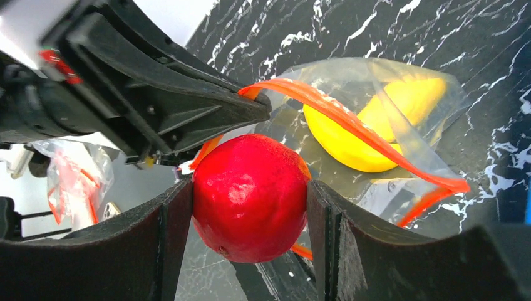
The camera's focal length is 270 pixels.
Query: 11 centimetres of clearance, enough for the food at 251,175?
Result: Yes
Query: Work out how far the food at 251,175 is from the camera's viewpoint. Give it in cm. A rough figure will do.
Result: Approximately 13 centimetres
